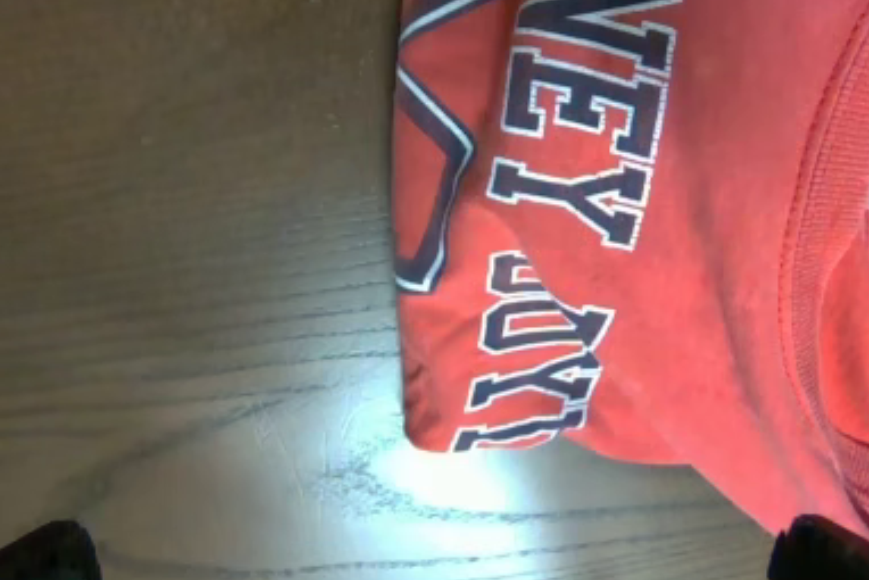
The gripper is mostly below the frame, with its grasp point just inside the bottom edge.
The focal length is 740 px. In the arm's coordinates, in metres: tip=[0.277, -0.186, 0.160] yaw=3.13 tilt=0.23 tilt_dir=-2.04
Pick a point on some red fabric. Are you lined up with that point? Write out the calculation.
Red fabric: pixel (767, 337)
Spot straight below the gripper: (385, 274)
Gap right in the picture ≈ 0.093 m
Gap up in the picture ≈ 0.002 m
Picture right, in the arm's axes = (cos(yaw), sin(yaw)) = (cos(3.13), sin(3.13)) = (-1.000, 0.012)
Picture up, in the arm's axes = (-sin(yaw), cos(yaw)) = (-0.012, -1.000)
Move = gap right × picture right + gap up × picture up = 0.093 × (-1.000, 0.012) + 0.002 × (-0.012, -1.000) = (-0.093, -0.001) m
Target = tip + move = (0.277, -0.186) + (-0.093, -0.001) = (0.184, -0.187) m
Length of the move = √((-0.093)² + (-0.001)²) = 0.093 m
Lined up (within 0.02 m)? 0.093 ≥ 0.02, so no
